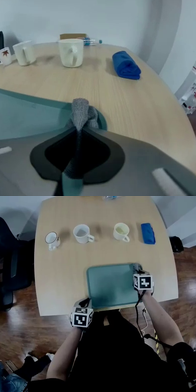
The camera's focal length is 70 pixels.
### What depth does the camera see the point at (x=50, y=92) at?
about 153 mm

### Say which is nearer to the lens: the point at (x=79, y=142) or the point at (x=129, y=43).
the point at (x=79, y=142)

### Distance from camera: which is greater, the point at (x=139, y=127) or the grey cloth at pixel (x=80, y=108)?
the point at (x=139, y=127)

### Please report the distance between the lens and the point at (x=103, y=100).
about 169 mm

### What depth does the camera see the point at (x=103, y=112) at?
about 150 mm

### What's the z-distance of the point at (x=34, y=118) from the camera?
about 106 mm

